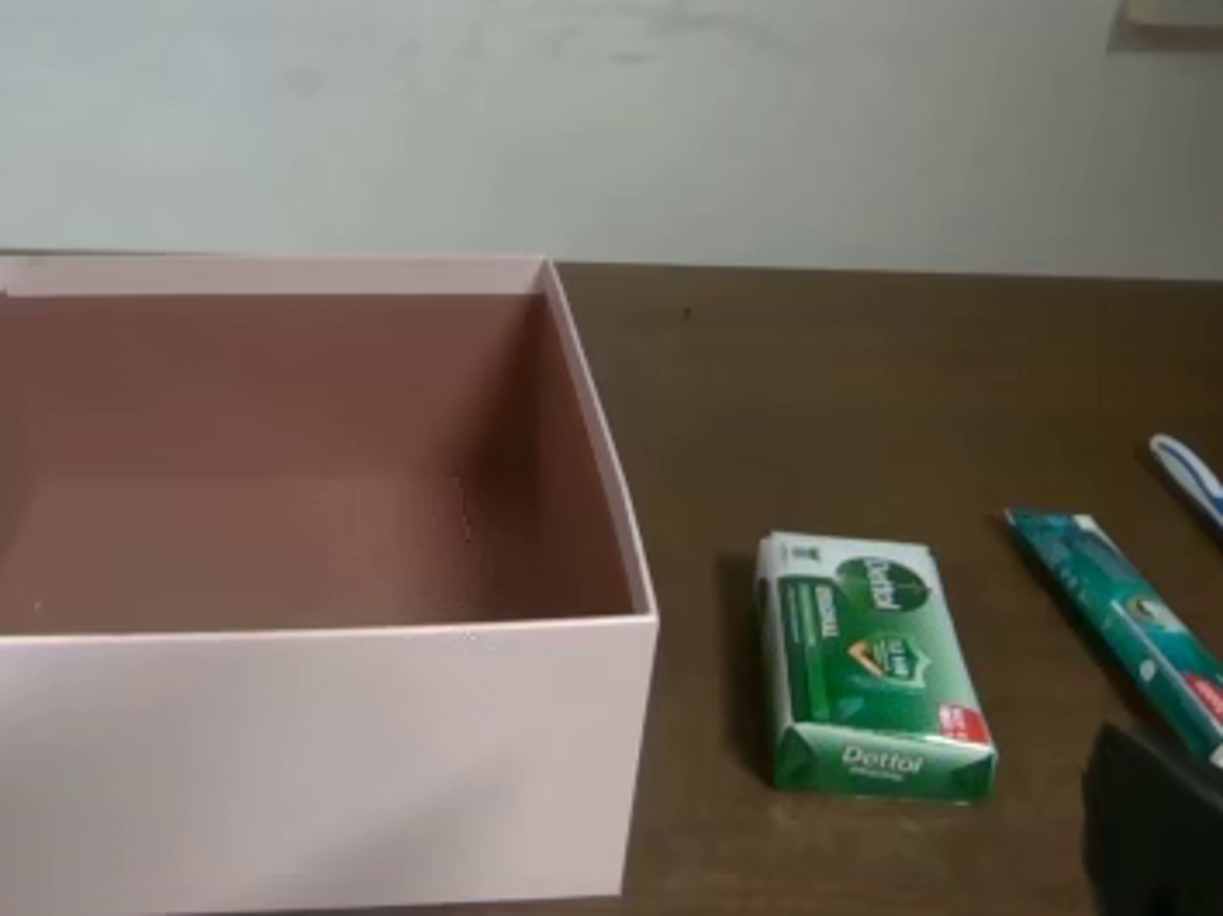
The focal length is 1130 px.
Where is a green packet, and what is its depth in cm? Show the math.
Pixel: (868, 689)
Opposite edges: (768, 667), (965, 667)
Size in pixels = 965 - 768 = 197 px
Physical size: about 5.5 cm
Distance = focal length * physical size / size in pixels = 1130 * 5.5 / 197 = 31.5 cm
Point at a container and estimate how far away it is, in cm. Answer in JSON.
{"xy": [202, 558], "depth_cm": 39.2}
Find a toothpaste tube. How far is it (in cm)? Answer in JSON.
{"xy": [1193, 689], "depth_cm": 32.0}
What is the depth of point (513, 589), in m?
0.38
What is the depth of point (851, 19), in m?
0.56
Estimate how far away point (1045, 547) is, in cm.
39.4
